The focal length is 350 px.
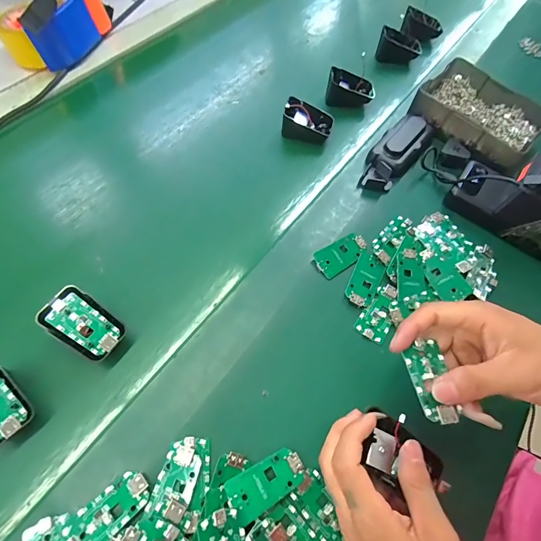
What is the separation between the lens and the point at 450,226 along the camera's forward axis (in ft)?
1.345

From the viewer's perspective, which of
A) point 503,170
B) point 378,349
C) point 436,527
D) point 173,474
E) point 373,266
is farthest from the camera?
point 503,170

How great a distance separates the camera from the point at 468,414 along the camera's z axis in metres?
0.254

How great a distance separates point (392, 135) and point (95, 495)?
19.42 inches

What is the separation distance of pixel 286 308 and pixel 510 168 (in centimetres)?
34.8

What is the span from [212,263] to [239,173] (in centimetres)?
14.2

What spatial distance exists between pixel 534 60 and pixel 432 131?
33.6 centimetres

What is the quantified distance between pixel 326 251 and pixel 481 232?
20.1 centimetres

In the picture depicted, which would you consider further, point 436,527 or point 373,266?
point 373,266

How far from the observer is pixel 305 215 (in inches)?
16.41

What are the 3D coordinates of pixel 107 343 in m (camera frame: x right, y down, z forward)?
(-0.147, 0.066, 0.311)

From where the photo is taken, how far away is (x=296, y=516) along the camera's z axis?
0.272 m

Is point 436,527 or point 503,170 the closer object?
point 436,527

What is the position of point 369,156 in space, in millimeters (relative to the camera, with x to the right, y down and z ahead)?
(128, -149, 449)

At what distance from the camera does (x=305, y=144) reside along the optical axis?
477 millimetres

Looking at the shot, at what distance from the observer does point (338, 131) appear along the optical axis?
0.496 m

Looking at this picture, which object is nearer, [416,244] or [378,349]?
[378,349]

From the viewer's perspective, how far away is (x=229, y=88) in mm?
526

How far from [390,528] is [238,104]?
51.7 centimetres

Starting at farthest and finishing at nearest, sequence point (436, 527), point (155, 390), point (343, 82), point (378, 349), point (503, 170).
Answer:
point (343, 82) → point (503, 170) → point (378, 349) → point (155, 390) → point (436, 527)

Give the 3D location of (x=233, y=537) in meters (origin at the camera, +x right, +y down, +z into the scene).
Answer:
(-0.026, 0.186, 0.241)

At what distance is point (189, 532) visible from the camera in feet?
0.831

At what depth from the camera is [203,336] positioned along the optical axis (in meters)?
0.331
